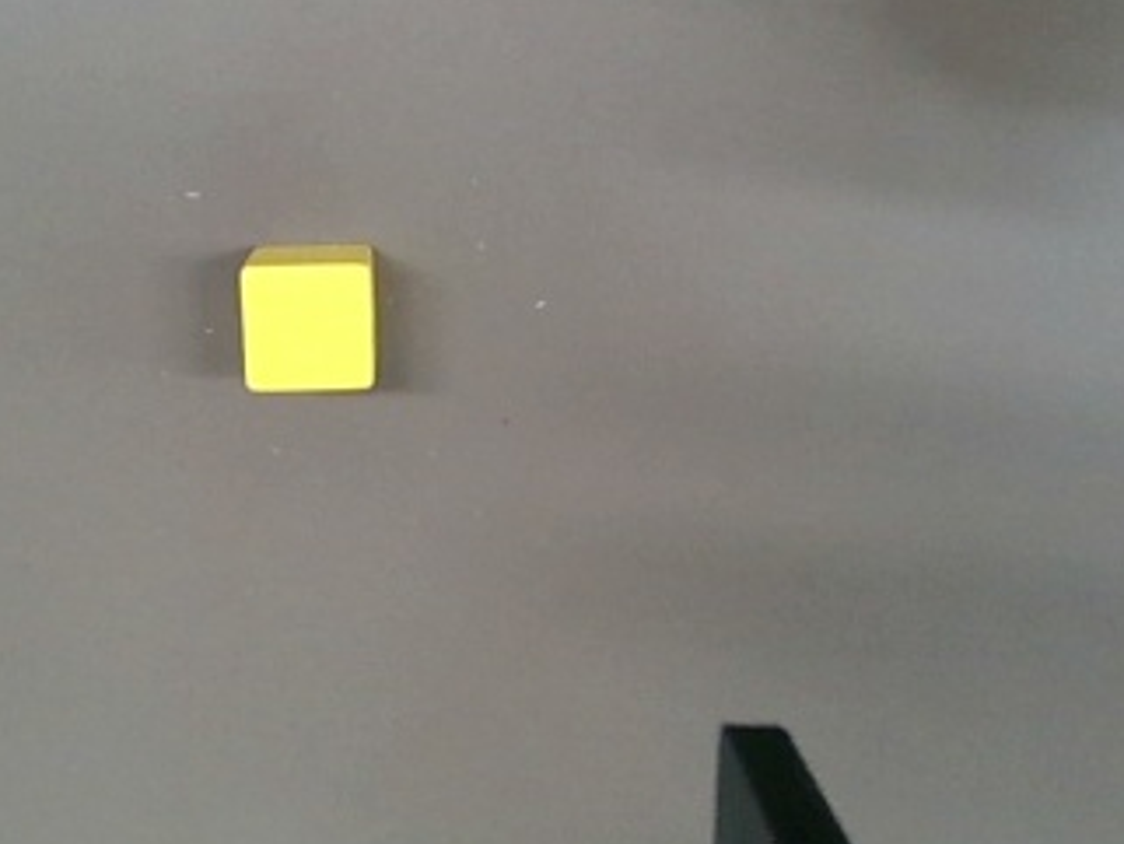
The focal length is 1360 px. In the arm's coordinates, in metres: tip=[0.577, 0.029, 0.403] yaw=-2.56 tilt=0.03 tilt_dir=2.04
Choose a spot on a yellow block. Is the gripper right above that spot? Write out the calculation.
Yellow block: pixel (309, 295)
Going straight down, the gripper lands at: (389, 269)
Error right in the image ≈ -0.029 m
Error up in the image ≈ -0.002 m
Image right, in the arm's axes = (cos(yaw), sin(yaw)) = (cos(-2.56), sin(-2.56)) = (-0.836, -0.549)
Image up, in the arm's axes = (-sin(yaw), cos(yaw)) = (0.549, -0.836)
Move = error right × image right + error up × image up = -0.029 × (-0.836, -0.549) + (-0.002) × (0.549, -0.836) = (0.023, 0.018) m
Target = tip + move = (0.577, 0.029) + (0.023, 0.018) = (0.600, 0.047) m
Length of the move = √(0.023² + 0.018²) = 0.029 m
Lined up (within 0.02 m)? 0.029 ≥ 0.02, so no
